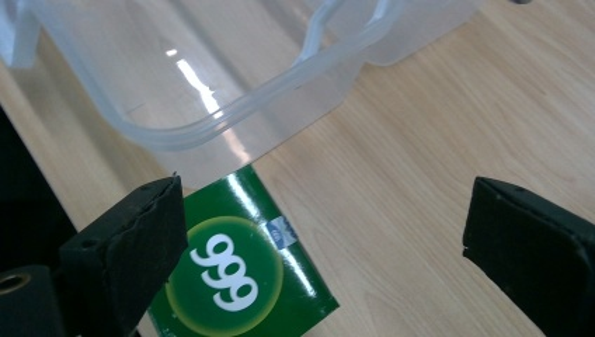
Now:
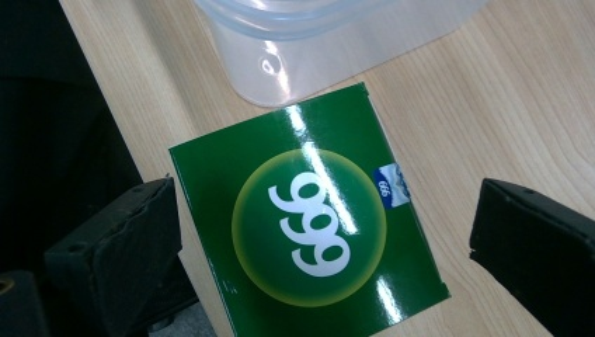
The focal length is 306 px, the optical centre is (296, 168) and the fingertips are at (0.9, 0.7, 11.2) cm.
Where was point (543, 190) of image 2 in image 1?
[434, 211]
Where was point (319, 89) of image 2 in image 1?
[241, 166]
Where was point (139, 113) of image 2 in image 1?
[94, 213]
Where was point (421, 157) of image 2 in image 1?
[333, 205]
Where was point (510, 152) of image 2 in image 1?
[402, 187]
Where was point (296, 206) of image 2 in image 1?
[212, 260]
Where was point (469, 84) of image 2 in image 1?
[359, 142]
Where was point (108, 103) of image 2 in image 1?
[66, 210]
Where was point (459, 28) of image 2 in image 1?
[342, 102]
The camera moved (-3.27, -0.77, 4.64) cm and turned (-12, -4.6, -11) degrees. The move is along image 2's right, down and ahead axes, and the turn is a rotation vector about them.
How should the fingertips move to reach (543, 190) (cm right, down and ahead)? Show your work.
In image 1: (434, 211)
Lens distortion: small
With the camera's turn undone = (434, 211) rotated by (12, 4.6, 11) degrees = (457, 176)
Parallax in x = 457 - 543 = -86 px
Pixels from centre = 457 - 296 = 161 px
Depth = (focal length · move right - pixels from centre · move ahead) / parallax = (306 · (-3.27) - 161 · 4.64) / (-86) = (-1000.62 - 747.04) / (-86) = -1747.66 / (-86) = 20.3 cm
Right of the camera ≈ 16.6 cm
Down from the camera ≈ 1.5 cm
Offset = (right, down, depth) - fingertips = (16.6, 1.5, 20.3) - (0.9, 0.7, 11.2) = (15.7, 0.8, 9.1) cm
Between the fingers? no
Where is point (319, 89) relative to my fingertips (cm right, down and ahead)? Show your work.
In image 1: (241, 166)
Lens distortion: small
With the camera's turn undone = (241, 166) rotated by (12, 4.6, 11) degrees = (272, 93)
Parallax in x = 272 - 319 = -47 px
Pixels from centre = 272 - 296 = -24 px
Depth = (focal length · move right - pixels from centre · move ahead) / parallax = (306 · (-3.27) - (-24) · 4.64) / (-47) = (-1000.62 - (-111.36)) / (-47) = -889.26 / (-47) = 18.9 cm
Right of the camera = (x - centre x) · depth / focal length = (319 - 296) · 18.9 / 306 = 1.4 cm
Down from the camera = (y - centre y) · depth / focal length = (89 - 168) · 18.9 / 306 = -4.9 cm
Offset = (right, down, depth) - fingertips = (1.4, -4.9, 18.9) - (0.9, 0.7, 11.2) = (0.5, -5.6, 7.7) cm
Between the fingers? no
